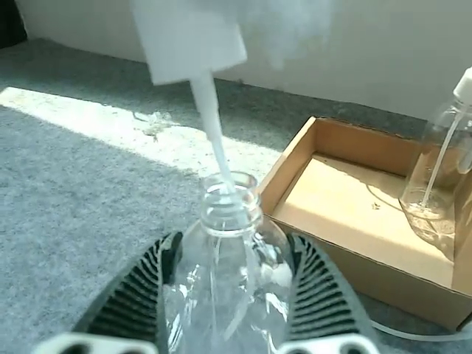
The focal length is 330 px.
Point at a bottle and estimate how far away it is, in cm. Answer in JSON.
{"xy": [226, 298], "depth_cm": 11.2}
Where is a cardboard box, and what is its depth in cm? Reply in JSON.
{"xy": [333, 187], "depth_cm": 31.2}
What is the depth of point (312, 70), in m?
0.445
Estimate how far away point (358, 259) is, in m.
0.207
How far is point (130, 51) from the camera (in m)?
0.558
